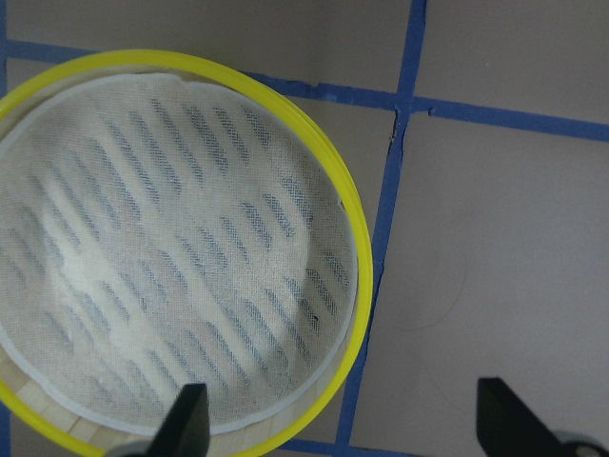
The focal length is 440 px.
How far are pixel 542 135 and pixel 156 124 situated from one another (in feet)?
0.72

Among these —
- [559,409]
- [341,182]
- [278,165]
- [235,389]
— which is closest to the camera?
[341,182]

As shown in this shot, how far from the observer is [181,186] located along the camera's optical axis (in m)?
0.24

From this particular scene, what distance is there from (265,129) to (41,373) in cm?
19.4

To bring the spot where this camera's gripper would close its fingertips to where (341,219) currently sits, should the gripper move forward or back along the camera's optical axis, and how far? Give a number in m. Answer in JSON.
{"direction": "forward", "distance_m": 0.086}

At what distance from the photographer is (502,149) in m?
0.26

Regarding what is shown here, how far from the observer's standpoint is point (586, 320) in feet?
0.93

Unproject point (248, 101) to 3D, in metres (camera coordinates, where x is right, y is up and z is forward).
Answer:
(-0.032, 0.065, 0.231)

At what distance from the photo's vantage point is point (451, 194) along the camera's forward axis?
0.27 metres

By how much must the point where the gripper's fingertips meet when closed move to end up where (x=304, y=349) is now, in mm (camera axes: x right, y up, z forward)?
(-14, -14, 104)

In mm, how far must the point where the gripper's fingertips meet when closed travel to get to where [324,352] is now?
100

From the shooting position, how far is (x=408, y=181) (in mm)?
265

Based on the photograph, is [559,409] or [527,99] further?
[559,409]

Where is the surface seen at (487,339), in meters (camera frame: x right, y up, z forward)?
(0.116, -0.074, 0.287)

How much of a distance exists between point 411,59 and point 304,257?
128 millimetres

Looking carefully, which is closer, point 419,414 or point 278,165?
point 278,165

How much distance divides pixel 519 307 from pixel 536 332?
0.072 feet

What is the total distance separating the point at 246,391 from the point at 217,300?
6.1 centimetres

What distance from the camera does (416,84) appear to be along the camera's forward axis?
0.827ft

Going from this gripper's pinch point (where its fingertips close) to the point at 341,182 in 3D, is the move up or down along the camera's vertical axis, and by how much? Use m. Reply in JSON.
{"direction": "up", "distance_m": 0.080}

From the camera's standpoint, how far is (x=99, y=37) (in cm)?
25.1

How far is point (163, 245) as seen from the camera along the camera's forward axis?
0.25 meters

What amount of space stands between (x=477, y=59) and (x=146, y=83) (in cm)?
18.2

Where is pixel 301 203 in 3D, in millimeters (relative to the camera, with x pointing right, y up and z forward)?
(-5, 12, 244)

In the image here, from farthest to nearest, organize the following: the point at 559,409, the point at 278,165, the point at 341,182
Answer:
the point at 559,409 > the point at 278,165 > the point at 341,182

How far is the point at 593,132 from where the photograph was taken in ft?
0.84
